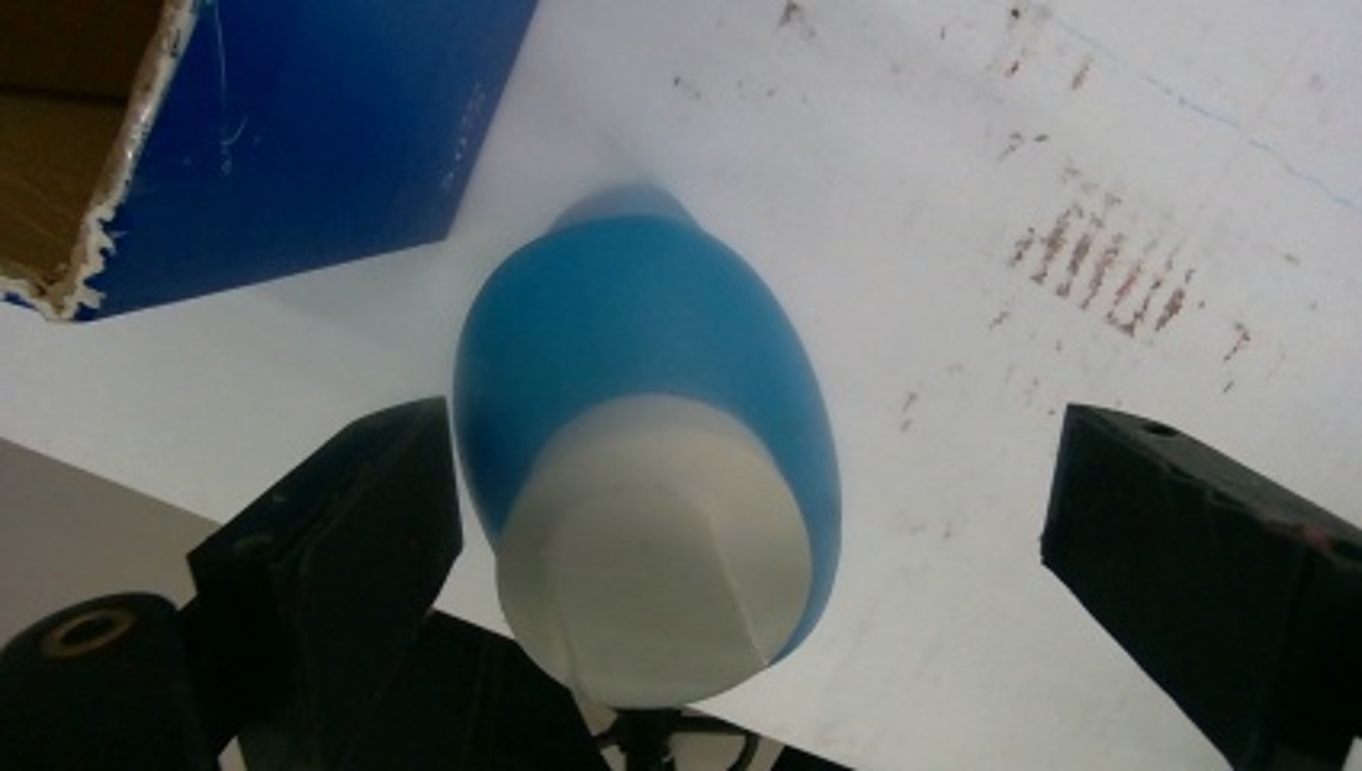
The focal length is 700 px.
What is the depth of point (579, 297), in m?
0.089
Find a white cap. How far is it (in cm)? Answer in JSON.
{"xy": [653, 563], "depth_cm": 6.3}
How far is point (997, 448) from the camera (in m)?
0.281
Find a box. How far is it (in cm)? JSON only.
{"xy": [326, 133], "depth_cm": 12.1}
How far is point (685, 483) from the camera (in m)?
0.064
